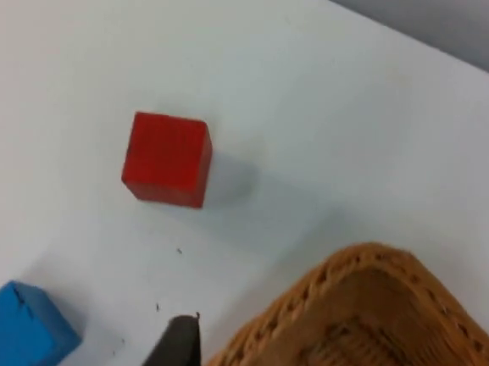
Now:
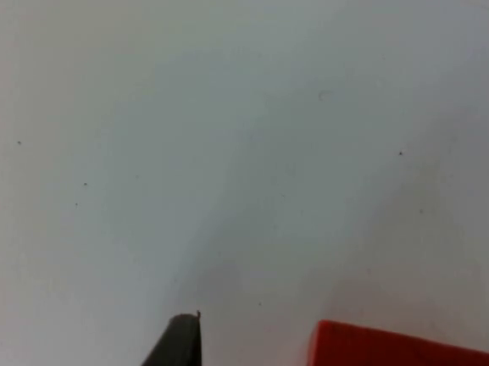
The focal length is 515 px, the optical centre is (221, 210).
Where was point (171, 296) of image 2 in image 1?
[92, 132]
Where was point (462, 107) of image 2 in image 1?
[220, 49]
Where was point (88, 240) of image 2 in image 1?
[54, 109]
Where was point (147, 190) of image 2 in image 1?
[81, 87]
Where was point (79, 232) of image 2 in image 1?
[50, 106]
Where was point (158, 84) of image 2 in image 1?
[86, 38]
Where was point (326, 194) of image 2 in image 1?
[161, 88]
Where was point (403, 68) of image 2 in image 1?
[197, 32]
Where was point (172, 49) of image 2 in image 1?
[92, 21]
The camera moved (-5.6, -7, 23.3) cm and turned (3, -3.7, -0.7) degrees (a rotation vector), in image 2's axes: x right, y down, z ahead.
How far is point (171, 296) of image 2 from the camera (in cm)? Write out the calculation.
Match in image 1: (92, 132)
Lens distortion: small
Without the rotation = (92, 132) rotated by (-3, 3.7, 0.7) degrees = (128, 159)
Shift in y = 159 - 296 = -137 px
Pixels from centre = 159 - 210 = -51 px
Depth = (focal length × move down - pixels from centre × move ahead) / shift = (515 × (-7) - (-51) × 23.3) / (-137) = (-3605 - (-1188.3)) / (-137) = -2416.7 / (-137) = 17.6 cm
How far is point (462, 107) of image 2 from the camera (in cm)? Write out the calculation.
Match in image 1: (220, 49)
Lens distortion: small
Without the rotation = (220, 49) rotated by (-3, 3.7, 0.7) degrees = (255, 78)
Shift in x = 255 - 462 = -207 px
Pixels from centre = 255 - 221 = 34 px
Depth = (focal length × move right - pixels from centre × move ahead) / shift = (515 × (-5.6) - 34 × 23.3) / (-207) = (-2884 - 792.2) / (-207) = -3676.2 / (-207) = 17.8 cm
